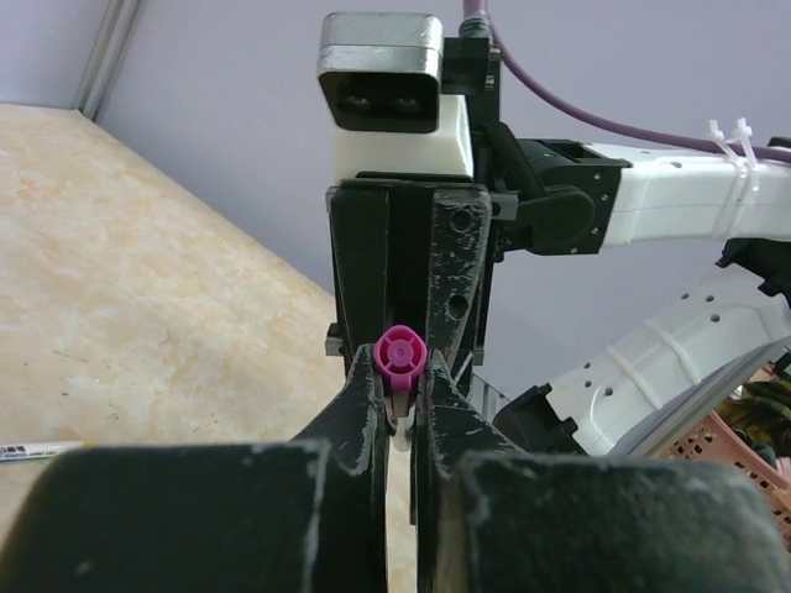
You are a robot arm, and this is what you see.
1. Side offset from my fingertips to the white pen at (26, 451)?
230 millimetres left.
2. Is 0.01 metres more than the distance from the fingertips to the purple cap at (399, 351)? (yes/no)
No.
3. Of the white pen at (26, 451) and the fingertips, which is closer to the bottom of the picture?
The white pen at (26, 451).
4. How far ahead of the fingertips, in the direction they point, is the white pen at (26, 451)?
32 millimetres.
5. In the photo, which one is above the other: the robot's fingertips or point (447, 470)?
The robot's fingertips.
